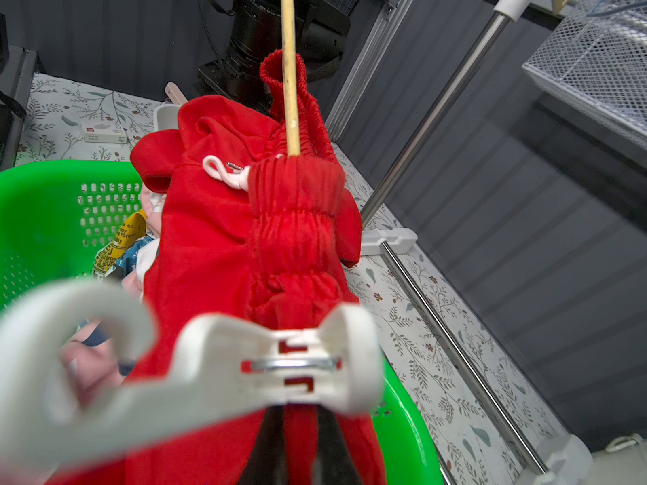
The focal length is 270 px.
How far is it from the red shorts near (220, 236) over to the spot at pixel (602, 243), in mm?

approx. 607 mm

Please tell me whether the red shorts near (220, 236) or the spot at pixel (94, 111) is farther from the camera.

the spot at pixel (94, 111)

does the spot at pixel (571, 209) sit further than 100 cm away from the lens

nope

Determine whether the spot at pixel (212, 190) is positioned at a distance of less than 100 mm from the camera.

nope

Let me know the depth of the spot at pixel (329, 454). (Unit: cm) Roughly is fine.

approx. 6 cm

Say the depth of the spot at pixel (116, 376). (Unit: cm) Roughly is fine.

approx. 18 cm

